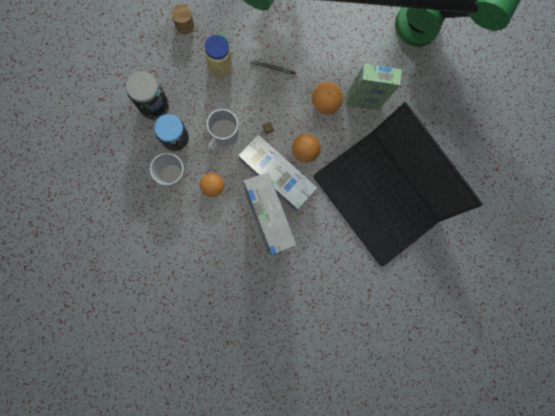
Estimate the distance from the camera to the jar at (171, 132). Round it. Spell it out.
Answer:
One hundred twenty-one centimetres
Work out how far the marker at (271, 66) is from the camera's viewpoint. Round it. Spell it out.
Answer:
One hundred thirty-three centimetres
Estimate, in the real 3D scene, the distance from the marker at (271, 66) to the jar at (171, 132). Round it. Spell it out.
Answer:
Thirty-three centimetres
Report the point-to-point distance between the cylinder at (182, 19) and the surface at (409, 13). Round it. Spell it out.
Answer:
Fifty-seven centimetres
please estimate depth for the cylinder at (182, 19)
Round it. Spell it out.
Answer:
One hundred twenty-eight centimetres
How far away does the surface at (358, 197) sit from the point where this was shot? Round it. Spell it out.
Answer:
One hundred thirty-one centimetres
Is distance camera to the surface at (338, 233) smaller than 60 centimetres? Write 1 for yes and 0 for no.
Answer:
0
